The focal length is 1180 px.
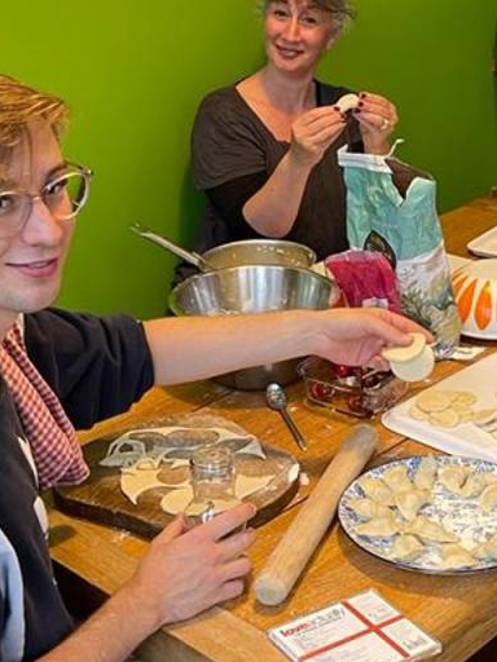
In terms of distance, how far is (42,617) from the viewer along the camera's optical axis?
122 cm

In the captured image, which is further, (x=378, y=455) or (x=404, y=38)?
(x=404, y=38)

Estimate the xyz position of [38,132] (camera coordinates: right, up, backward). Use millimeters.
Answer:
(-203, 193, -1138)

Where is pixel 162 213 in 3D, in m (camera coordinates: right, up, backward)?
(-0.18, 0.25, -2.52)

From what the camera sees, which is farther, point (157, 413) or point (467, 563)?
point (157, 413)

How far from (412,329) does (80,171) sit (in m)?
0.52

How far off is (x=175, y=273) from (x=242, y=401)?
82 centimetres

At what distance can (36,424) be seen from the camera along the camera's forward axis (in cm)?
134

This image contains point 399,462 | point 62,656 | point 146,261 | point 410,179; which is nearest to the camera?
point 62,656

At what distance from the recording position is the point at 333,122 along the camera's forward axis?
2.02m

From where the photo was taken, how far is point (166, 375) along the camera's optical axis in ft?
5.00

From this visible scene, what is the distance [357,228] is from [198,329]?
296 millimetres

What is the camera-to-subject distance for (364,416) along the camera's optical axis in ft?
5.09

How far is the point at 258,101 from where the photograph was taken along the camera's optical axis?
7.86 feet

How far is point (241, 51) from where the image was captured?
2575 millimetres

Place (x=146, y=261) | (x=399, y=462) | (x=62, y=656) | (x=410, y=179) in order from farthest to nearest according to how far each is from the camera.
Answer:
(x=146, y=261) → (x=410, y=179) → (x=399, y=462) → (x=62, y=656)

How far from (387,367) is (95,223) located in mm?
996

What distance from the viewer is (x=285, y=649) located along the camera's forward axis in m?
1.16

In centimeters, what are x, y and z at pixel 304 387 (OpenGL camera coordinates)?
(8, -8, -164)

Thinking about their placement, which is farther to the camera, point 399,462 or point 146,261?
point 146,261

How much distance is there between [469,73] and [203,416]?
1.93m

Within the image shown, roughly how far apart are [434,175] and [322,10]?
3.25ft

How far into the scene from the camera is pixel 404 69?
2.98 m
